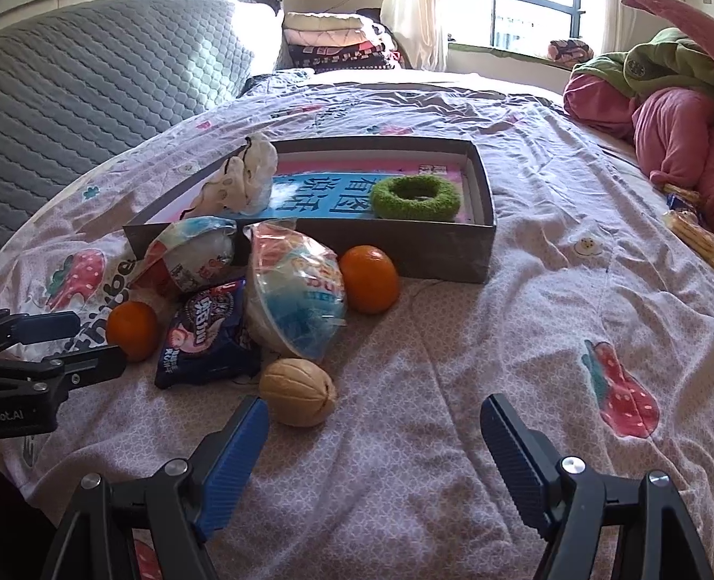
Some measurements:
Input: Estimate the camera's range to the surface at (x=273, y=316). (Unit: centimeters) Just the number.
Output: 13.8
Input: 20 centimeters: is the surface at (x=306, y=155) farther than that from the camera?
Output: Yes.
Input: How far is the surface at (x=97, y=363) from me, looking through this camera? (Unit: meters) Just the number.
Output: 0.128
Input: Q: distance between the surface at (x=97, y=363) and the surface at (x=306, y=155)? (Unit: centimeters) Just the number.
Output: 34.3
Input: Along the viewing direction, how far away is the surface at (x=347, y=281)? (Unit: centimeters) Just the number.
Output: 17.1
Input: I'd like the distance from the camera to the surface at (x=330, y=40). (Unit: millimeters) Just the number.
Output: 1516
